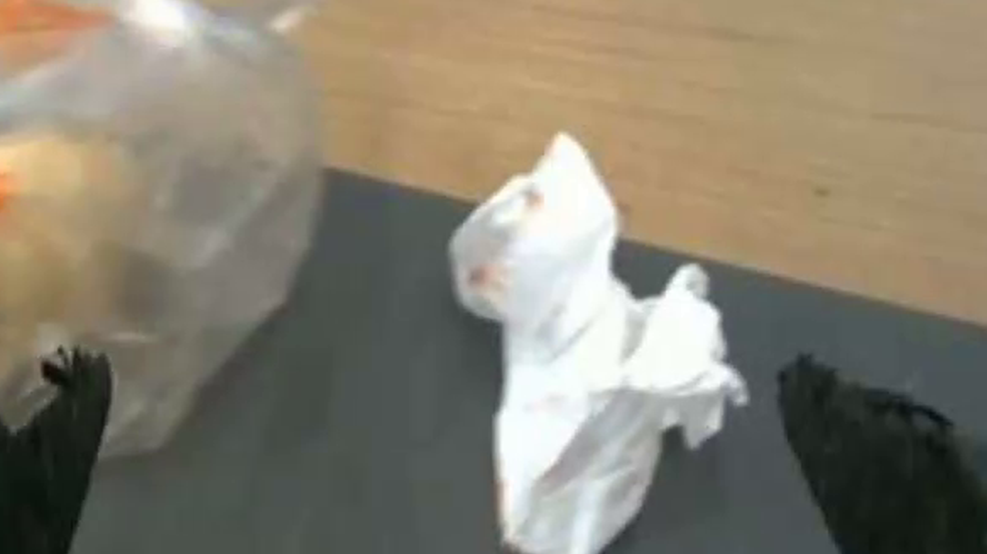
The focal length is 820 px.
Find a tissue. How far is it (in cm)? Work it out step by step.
Position in the image: (594, 370)
Endpoints: (450, 250), (658, 460)
Size in the image = √((658 − 450)² + (460 − 250)²) = 296 px
Actual size ≈ 7.0 cm
Depth = focal length × actual size ÷ size in the image = 820 × 7.0 ÷ 296 = 19.4 cm
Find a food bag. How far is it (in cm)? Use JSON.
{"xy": [27, 201], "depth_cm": 15.3}
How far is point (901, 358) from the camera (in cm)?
24.0
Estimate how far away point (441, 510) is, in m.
0.192
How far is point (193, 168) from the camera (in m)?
0.170
